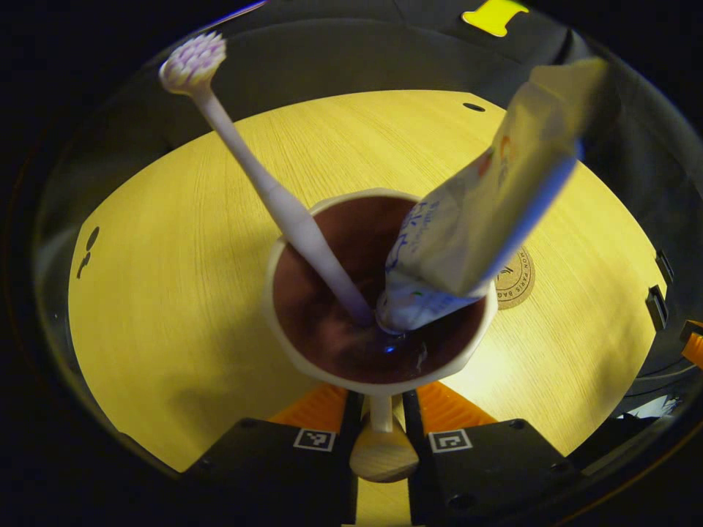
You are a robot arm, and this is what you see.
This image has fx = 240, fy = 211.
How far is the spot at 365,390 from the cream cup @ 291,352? 27 mm
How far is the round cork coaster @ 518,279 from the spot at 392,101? 403 mm
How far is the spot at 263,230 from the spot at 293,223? 153 mm
